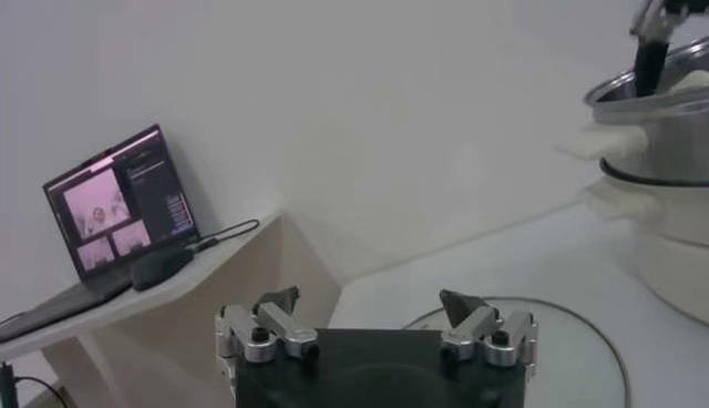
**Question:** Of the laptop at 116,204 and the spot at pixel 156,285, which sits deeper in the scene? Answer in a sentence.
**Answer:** Comparing how far the laptop at 116,204 and the spot at pixel 156,285 are from the camera, the farther is the laptop at 116,204.

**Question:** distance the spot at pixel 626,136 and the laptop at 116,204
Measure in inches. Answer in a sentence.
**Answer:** Measured in 3D, the distance from the spot at pixel 626,136 to the laptop at 116,204 is 35.2 inches.

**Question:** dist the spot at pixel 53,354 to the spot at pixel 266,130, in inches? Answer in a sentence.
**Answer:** Measured point to point, the spot at pixel 53,354 and the spot at pixel 266,130 are 26.9 inches apart.

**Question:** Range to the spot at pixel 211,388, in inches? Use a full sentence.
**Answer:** The camera's distance to the spot at pixel 211,388 comes out to 36.8 inches.

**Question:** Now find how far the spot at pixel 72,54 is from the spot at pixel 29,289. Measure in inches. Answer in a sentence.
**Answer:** In the real scene, the spot at pixel 29,289 and the spot at pixel 72,54 are separated by 24.9 inches, point to point.

